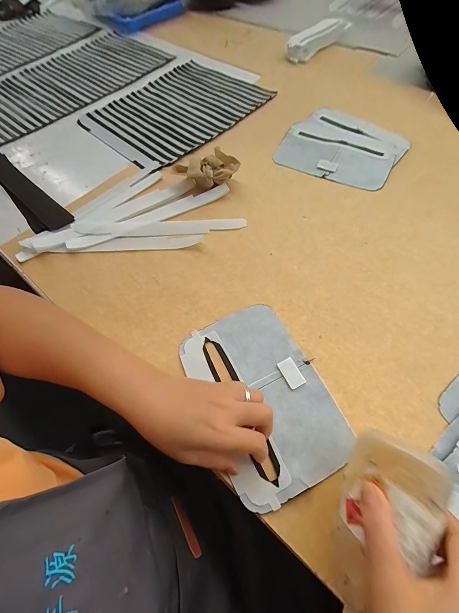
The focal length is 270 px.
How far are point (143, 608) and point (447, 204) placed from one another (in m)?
0.578

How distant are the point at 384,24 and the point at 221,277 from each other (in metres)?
0.800

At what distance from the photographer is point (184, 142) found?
1.830 feet

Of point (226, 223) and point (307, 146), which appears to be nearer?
point (226, 223)

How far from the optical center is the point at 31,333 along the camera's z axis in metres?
0.260

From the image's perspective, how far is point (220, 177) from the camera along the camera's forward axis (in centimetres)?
43.9

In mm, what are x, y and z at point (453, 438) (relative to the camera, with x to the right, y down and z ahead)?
(222, 131, 271)

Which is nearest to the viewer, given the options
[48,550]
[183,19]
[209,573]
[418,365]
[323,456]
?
[48,550]

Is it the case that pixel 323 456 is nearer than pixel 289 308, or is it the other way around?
pixel 323 456

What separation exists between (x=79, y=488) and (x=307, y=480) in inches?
7.64

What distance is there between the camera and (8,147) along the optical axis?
53.3 centimetres

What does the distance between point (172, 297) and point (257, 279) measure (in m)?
0.118

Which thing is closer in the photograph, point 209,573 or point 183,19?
point 209,573

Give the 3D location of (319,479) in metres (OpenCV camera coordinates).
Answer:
(0.085, 0.164, 0.261)

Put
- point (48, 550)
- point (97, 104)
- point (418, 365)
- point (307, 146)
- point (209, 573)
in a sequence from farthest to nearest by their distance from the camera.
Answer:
point (97, 104) → point (307, 146) → point (209, 573) → point (418, 365) → point (48, 550)

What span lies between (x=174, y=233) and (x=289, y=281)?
187 mm

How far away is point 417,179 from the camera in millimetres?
444

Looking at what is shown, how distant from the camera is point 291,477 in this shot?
0.259 m

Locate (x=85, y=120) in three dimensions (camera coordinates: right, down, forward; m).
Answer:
(-0.295, -0.379, 0.560)

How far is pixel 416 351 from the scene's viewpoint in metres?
0.319

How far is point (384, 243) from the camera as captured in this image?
15.48 inches

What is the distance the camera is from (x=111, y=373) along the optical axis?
255 millimetres

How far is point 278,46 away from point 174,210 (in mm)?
709
